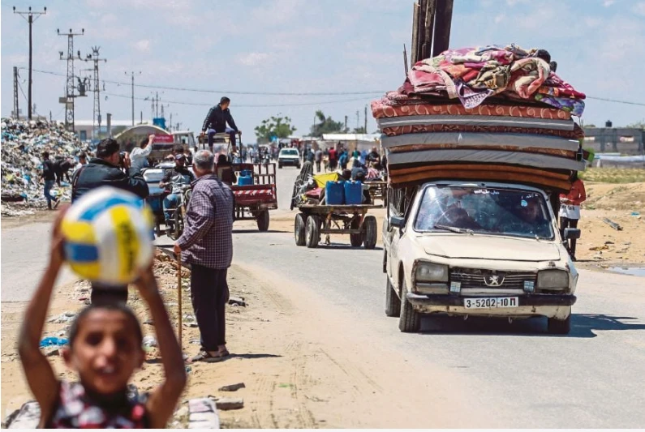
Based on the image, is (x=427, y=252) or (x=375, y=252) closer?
(x=427, y=252)

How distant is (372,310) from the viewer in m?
14.2

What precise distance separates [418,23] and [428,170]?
184 inches

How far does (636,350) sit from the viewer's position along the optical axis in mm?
10883

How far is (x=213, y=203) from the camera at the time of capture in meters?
9.73

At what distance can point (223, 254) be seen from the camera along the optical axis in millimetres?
9852

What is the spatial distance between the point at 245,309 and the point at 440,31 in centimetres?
582

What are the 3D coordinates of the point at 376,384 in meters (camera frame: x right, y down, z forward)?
(0.43, 1.35, 8.76)

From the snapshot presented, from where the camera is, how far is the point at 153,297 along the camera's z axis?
345 centimetres

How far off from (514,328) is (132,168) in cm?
469

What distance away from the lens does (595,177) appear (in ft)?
220

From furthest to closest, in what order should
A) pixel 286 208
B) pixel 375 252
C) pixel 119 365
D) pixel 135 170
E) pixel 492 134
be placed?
pixel 286 208 > pixel 375 252 > pixel 492 134 > pixel 135 170 > pixel 119 365

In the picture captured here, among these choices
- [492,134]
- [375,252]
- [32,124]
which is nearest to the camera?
[492,134]

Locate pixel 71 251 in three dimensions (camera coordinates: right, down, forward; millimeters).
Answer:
(-729, 104, 3193)

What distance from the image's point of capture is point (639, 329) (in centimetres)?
1249

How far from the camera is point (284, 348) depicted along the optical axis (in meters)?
10.7

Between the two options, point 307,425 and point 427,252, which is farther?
point 427,252

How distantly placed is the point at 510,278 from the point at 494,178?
6.88 ft

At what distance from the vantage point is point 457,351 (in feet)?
34.8

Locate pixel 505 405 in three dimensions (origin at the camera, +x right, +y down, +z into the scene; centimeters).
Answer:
(134, 140, 809)

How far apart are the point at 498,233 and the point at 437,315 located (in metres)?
1.46

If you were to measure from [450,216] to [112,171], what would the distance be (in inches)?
173

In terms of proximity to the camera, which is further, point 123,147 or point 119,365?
point 123,147
